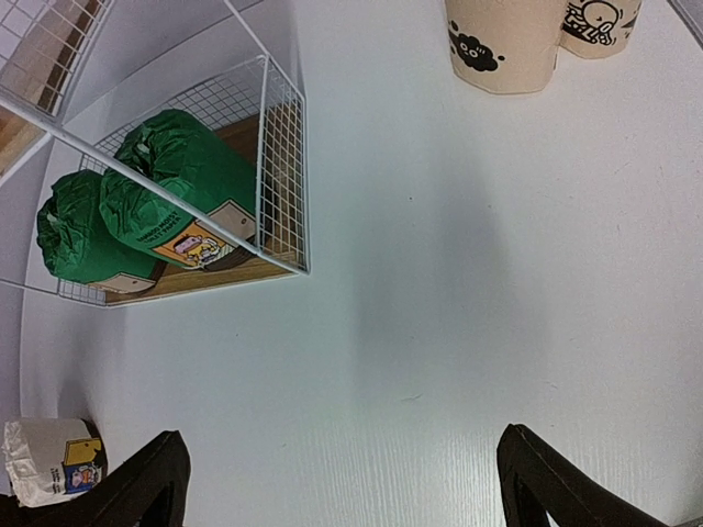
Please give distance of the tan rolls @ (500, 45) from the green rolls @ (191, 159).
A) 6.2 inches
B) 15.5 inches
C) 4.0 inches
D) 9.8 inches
D)

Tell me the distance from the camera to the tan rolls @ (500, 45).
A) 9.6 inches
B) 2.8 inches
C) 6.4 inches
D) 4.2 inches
A)

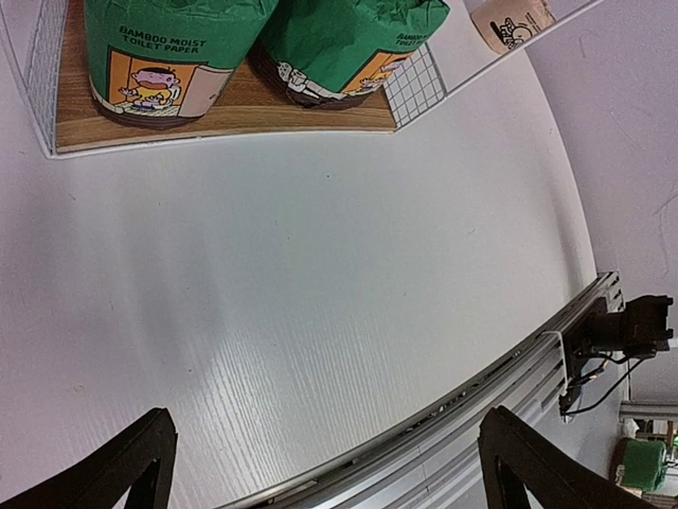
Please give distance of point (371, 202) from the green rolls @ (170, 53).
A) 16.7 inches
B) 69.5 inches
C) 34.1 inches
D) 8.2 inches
D)

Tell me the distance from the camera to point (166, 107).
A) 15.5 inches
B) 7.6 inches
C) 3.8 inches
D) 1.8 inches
B)

